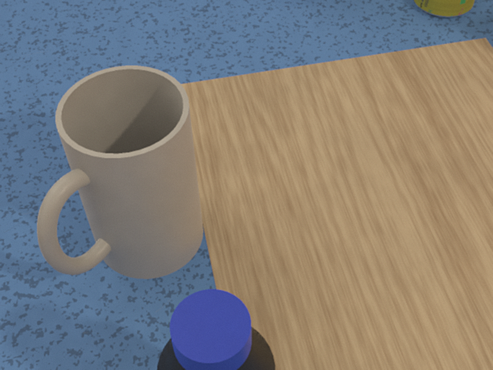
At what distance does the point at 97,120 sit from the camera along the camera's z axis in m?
0.377

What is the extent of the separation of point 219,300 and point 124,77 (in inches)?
6.61

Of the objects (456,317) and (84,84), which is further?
(456,317)

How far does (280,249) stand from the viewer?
0.415 m

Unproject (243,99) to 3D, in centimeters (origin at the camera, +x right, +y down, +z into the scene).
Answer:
(-0.2, -6.6, 50.4)

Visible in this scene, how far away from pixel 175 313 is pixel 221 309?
0.68 inches

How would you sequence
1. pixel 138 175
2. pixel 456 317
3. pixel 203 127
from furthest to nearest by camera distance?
pixel 203 127 > pixel 456 317 > pixel 138 175

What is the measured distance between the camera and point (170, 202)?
357 millimetres

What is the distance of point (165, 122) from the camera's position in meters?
0.386

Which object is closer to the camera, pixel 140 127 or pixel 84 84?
pixel 84 84

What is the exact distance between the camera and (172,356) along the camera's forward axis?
0.253 metres

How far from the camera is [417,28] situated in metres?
0.559

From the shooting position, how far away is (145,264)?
390mm

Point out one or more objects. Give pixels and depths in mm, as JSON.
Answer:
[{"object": "mug", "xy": [127, 187], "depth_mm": 335}]

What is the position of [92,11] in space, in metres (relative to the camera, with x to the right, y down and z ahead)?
(-0.138, -0.155, 0.582)

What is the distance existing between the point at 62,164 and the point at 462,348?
0.292m

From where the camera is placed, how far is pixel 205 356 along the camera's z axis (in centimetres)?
23.1

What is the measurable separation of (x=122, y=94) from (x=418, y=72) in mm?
260
